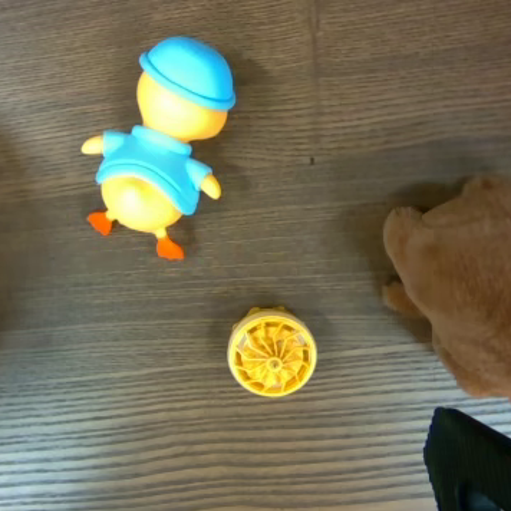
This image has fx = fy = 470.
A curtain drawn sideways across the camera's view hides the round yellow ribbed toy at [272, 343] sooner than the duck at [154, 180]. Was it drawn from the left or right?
Right
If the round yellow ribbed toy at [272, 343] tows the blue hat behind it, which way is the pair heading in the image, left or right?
Right
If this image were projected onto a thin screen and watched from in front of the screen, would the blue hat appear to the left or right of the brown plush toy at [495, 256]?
Left
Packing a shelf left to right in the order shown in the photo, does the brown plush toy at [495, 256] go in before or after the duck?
After
